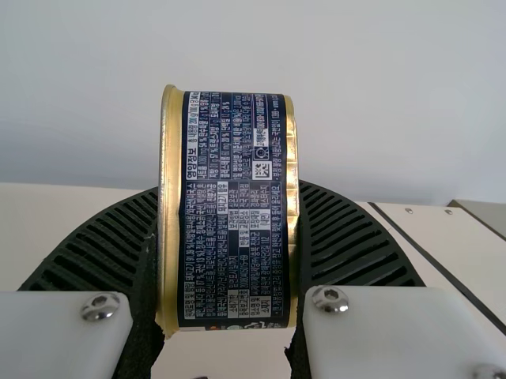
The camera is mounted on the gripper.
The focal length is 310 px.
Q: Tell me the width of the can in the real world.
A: 0.046 metres, roughly.
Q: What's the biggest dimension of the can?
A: Somewhere around 0.079 metres.
